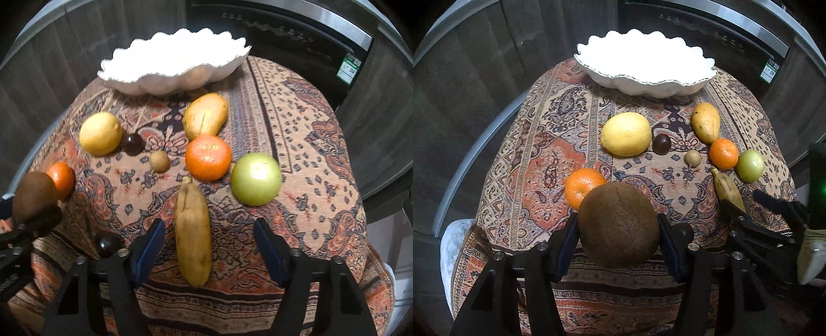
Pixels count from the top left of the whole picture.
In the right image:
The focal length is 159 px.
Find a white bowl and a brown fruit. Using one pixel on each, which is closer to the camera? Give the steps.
White bowl: pixel (645, 69), depth ≈ 29.6 cm
Brown fruit: pixel (618, 224), depth ≈ 8.8 cm
Comparison: 8.8 < 29.6
Answer: brown fruit
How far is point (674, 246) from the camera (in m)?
0.076
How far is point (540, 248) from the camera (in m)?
0.071
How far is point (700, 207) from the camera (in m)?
0.178
